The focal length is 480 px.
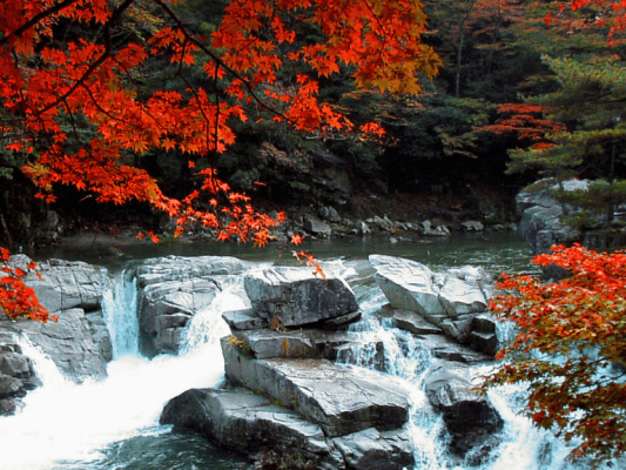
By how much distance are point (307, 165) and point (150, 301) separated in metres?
10.1

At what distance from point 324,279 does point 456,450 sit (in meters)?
3.10

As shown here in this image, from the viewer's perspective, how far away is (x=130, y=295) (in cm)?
998

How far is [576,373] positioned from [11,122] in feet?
14.7

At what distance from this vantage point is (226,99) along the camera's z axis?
1529cm

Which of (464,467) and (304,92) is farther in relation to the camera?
(464,467)

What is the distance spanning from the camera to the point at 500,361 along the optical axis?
23.8 ft

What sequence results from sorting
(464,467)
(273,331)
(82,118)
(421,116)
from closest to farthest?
(464,467)
(273,331)
(82,118)
(421,116)

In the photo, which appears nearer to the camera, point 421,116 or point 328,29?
point 328,29

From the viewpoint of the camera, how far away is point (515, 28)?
1917 centimetres

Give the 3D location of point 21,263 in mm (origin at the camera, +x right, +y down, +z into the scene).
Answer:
(-5949, 588, 9735)

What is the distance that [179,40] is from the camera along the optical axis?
3490 mm

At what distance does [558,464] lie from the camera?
5457mm

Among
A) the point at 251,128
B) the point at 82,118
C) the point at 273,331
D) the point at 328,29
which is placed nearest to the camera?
the point at 328,29

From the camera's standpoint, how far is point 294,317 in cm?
768

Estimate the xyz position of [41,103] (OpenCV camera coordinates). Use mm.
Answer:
(-2436, -1176, 4285)

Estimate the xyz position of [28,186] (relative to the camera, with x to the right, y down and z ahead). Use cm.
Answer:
(-859, -147, 1441)

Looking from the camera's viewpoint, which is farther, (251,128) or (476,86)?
(476,86)

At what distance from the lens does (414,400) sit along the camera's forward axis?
6.45 metres

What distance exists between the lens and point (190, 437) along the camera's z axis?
20.7 feet

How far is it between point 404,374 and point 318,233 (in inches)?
431

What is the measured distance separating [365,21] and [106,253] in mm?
11426

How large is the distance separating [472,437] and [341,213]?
47.0 ft
